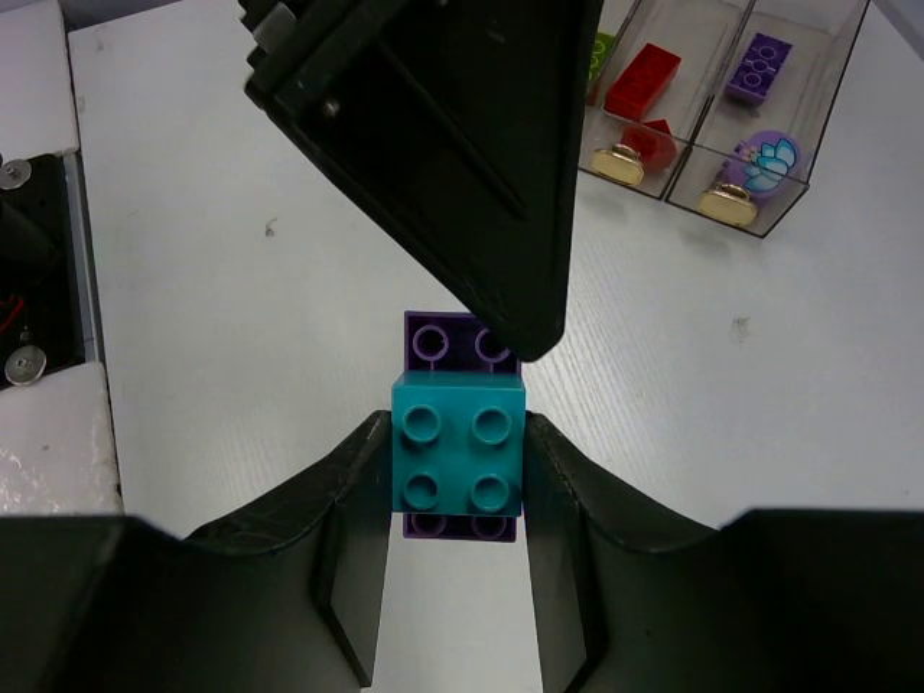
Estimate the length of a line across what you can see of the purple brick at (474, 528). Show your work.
Physical span: about 2.8 cm
Edge pixels: (404, 525), (514, 530)
Span in the image = sqrt((514 - 404)^2 + (530 - 525)^2) = 110 px
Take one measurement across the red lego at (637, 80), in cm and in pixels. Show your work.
Physical span: about 3.3 cm
Edge pixels: (625, 70), (658, 96)
Span in the image = sqrt((658 - 625)^2 + (96 - 70)^2) = 42 px
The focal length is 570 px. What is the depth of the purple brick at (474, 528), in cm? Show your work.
Distance = focal length * physical span / span in the image = 570 * 2.8 / 110 = 14.5 cm
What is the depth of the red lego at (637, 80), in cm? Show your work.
Distance = focal length * physical span / span in the image = 570 * 3.3 / 42 = 44.8 cm
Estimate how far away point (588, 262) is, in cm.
41.9
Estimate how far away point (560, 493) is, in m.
0.090
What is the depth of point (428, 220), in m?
0.124
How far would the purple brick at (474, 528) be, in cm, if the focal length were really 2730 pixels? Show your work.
Distance = focal length * physical span / span in the image = 2730 * 2.8 / 110 = 69.5 cm
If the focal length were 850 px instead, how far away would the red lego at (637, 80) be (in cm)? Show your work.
Distance = focal length * physical span / span in the image = 850 * 3.3 / 42 = 66.8 cm
